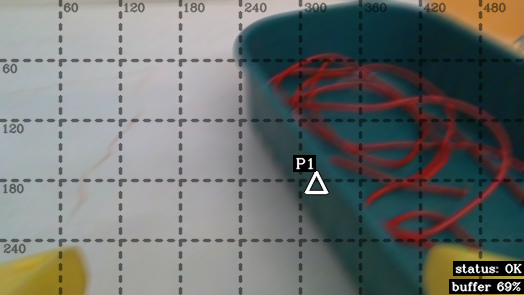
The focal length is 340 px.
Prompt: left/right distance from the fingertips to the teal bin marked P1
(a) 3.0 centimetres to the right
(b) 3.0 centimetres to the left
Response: a

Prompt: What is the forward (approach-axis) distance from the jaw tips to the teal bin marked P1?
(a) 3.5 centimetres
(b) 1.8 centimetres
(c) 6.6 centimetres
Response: c

